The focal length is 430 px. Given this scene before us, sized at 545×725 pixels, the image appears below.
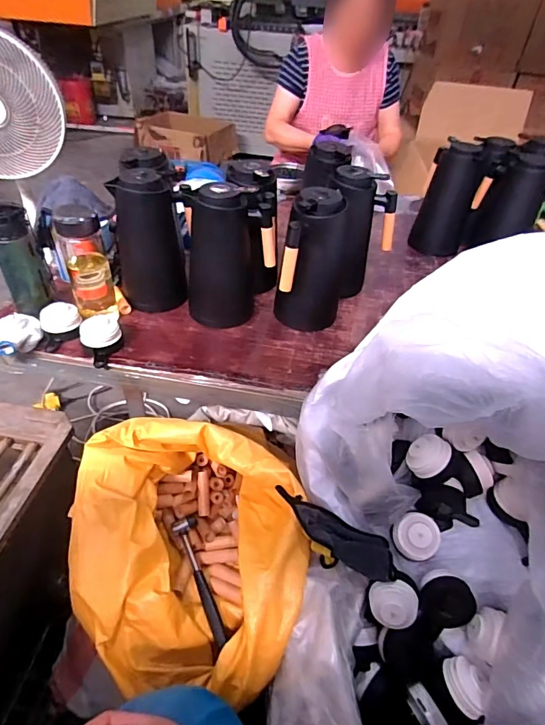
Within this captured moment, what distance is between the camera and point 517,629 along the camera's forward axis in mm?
510

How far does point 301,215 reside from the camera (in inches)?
28.57

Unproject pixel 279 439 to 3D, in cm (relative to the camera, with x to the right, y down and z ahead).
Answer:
(1.5, 17.6, 96.9)

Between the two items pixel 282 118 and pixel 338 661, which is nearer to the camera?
pixel 338 661

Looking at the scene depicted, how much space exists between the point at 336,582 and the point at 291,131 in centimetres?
146.2

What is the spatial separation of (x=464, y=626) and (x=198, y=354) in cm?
59.7

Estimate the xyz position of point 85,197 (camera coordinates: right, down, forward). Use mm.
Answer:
(-347, -305, 792)

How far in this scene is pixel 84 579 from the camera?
0.63 m

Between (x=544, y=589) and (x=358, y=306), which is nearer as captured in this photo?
(x=544, y=589)

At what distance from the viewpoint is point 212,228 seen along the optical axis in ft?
2.50

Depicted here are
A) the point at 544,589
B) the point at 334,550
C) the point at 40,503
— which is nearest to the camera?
the point at 544,589

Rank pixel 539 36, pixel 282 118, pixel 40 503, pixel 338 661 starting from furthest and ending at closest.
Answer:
1. pixel 539 36
2. pixel 282 118
3. pixel 40 503
4. pixel 338 661

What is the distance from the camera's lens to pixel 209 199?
73.4cm

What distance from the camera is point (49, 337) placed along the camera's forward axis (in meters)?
0.79

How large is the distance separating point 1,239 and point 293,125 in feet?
3.94

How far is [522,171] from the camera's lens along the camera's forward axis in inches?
38.33

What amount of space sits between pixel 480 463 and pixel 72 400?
1406mm

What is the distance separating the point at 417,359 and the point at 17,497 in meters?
0.69

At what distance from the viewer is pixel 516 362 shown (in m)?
0.49

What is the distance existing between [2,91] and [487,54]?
2.21 m

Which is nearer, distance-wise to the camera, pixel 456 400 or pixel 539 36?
pixel 456 400

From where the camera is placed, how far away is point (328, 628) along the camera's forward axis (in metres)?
0.57

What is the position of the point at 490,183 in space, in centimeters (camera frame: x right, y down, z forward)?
(52.7, -43.3, 104.6)
